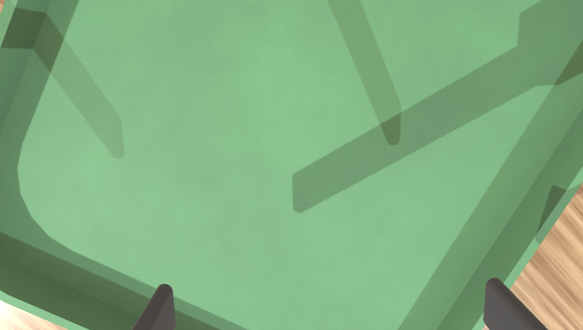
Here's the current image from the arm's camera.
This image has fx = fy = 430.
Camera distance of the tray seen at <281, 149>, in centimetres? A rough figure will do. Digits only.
18

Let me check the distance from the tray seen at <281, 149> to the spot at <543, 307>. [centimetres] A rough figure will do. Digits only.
15

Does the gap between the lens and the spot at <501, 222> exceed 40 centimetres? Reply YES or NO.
NO

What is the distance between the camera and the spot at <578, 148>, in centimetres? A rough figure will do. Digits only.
17

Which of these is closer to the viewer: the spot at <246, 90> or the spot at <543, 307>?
spot at <246, 90>

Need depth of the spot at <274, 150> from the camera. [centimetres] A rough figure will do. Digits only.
18

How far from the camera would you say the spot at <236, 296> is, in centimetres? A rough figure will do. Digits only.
20

